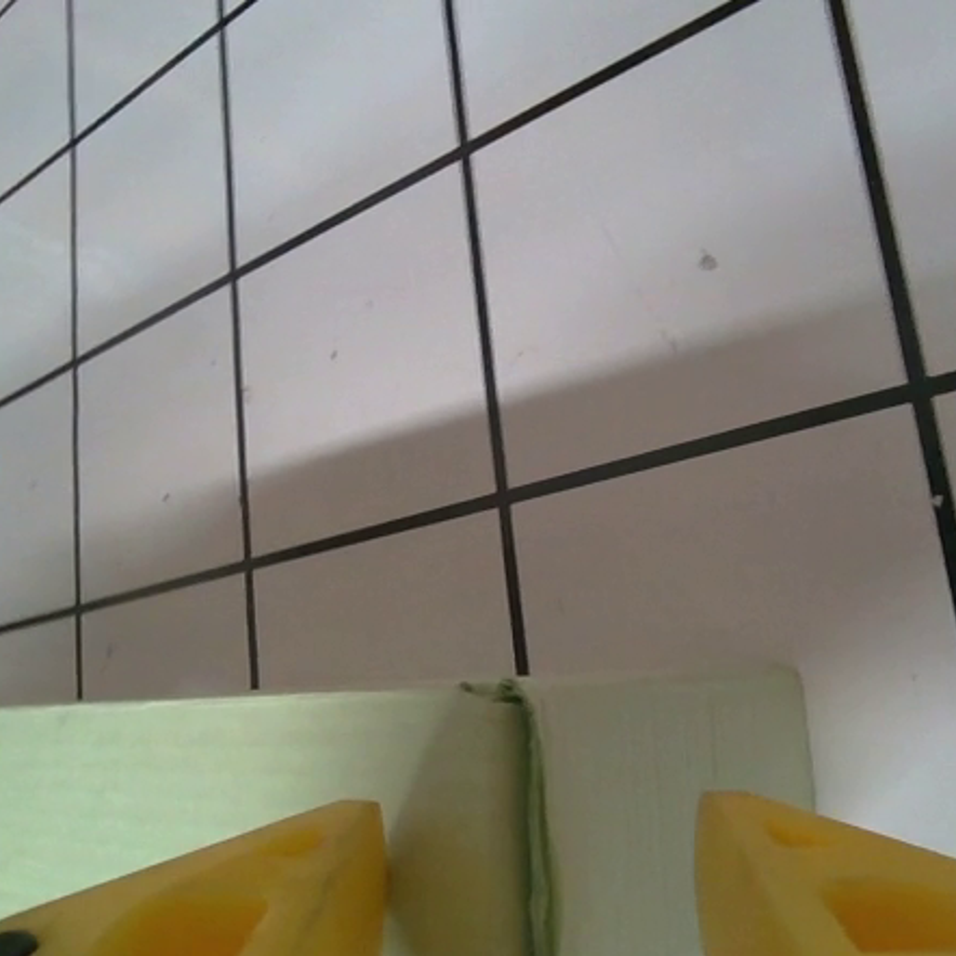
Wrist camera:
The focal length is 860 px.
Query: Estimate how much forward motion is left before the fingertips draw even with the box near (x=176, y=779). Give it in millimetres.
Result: 22 millimetres
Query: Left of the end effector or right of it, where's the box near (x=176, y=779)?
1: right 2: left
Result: 2
